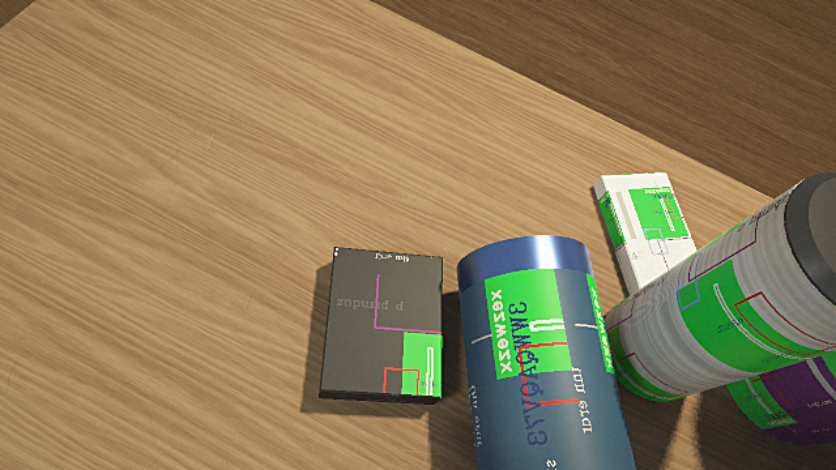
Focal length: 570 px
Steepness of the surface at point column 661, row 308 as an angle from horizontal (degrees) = 90
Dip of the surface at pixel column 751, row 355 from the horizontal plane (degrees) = 90
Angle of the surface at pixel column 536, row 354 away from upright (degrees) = 67
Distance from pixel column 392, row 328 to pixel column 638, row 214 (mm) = 154
